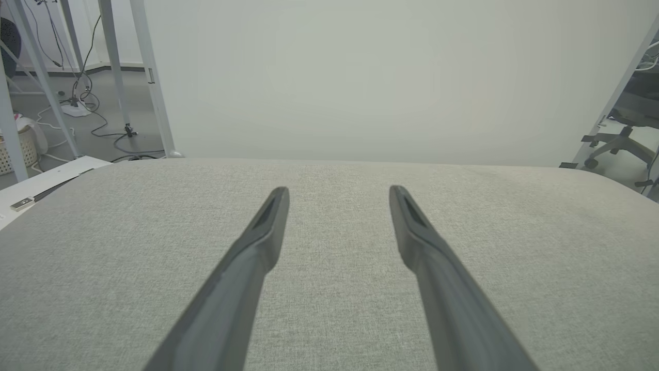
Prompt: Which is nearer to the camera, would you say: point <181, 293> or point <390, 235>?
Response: point <181, 293>

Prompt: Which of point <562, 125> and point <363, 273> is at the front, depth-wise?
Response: point <363, 273>

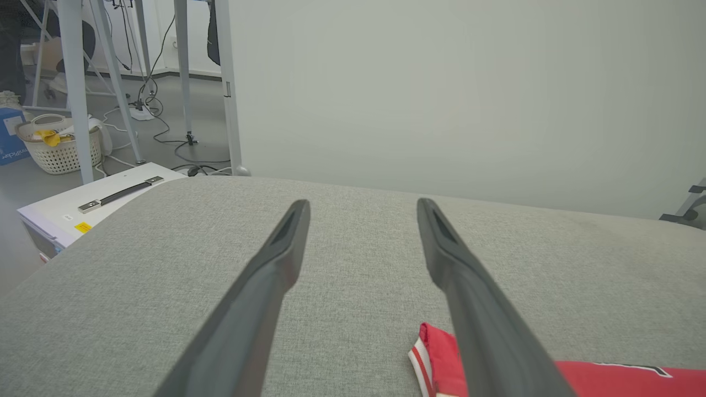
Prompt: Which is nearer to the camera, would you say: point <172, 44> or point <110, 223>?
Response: point <110, 223>

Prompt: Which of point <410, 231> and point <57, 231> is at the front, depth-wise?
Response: point <410, 231>

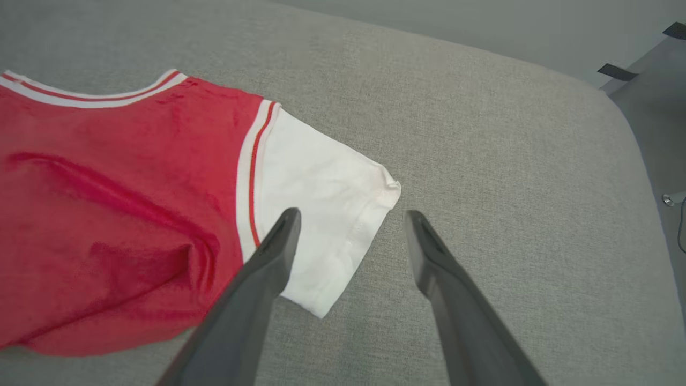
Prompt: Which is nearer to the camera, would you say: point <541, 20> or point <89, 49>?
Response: point <89, 49>

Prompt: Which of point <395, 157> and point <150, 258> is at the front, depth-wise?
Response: point <150, 258>

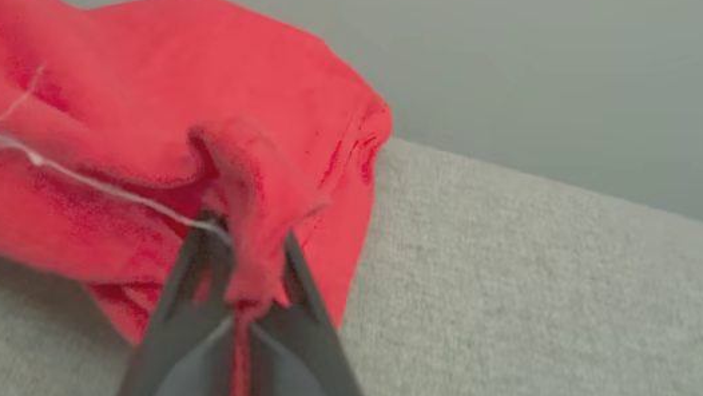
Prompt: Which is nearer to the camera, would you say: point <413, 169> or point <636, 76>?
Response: point <413, 169>

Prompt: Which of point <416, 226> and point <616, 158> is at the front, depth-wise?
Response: point <416, 226>

